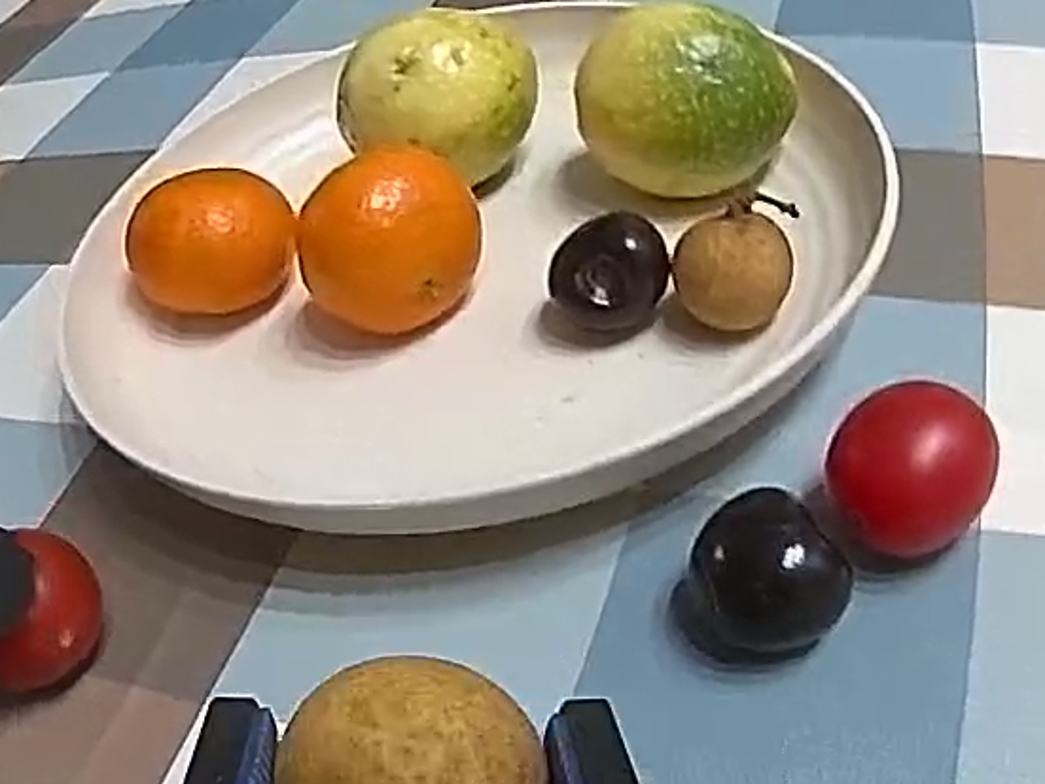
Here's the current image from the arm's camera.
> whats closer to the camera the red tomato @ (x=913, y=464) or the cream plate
the red tomato
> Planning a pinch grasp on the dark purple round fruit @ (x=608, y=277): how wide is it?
2.5 centimeters
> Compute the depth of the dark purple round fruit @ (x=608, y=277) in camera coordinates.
23.5 centimeters
